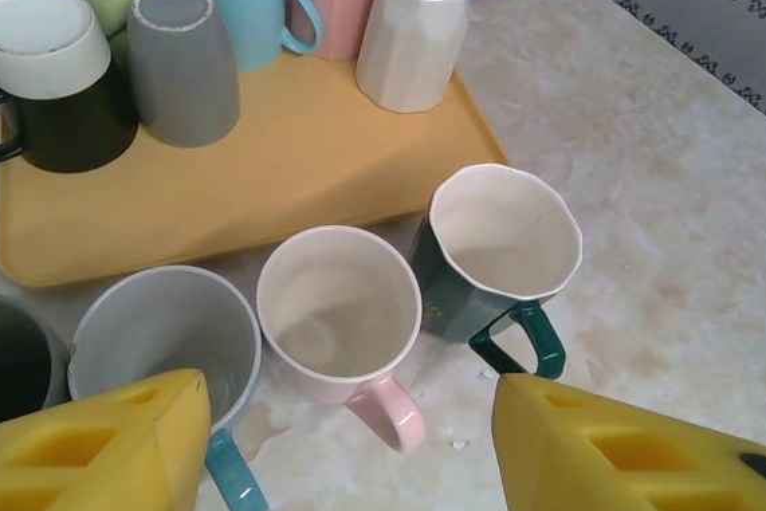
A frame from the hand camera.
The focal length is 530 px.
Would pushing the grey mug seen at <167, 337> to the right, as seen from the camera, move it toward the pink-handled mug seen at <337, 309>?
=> Yes.
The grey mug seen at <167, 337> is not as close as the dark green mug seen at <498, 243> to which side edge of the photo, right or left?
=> Right.
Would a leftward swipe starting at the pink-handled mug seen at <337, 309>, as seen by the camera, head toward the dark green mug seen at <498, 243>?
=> No.
